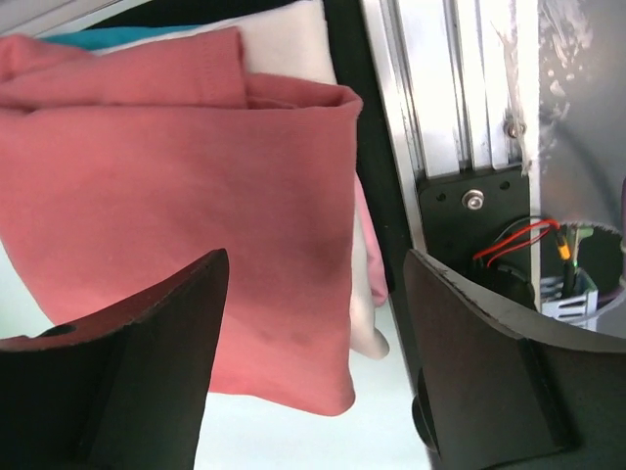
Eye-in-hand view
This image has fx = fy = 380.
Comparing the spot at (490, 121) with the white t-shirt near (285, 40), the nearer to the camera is the white t-shirt near (285, 40).
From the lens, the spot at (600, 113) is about 22.2 cm away.
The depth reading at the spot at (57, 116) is 19.6 cm.
